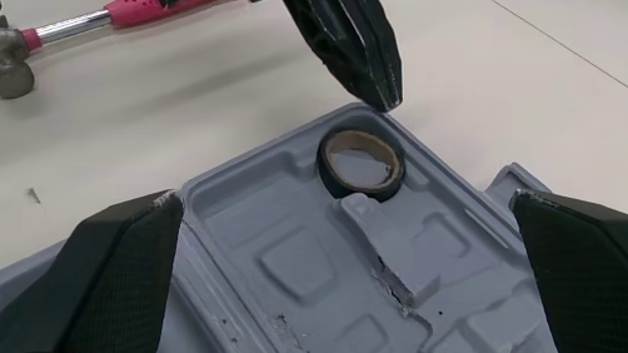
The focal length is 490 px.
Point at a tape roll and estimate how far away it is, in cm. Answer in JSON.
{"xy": [357, 160], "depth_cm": 24.5}
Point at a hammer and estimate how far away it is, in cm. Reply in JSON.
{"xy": [1, 48], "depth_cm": 26.7}
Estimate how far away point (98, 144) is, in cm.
24.9
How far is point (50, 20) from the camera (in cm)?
30.9
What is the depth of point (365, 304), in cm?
20.0
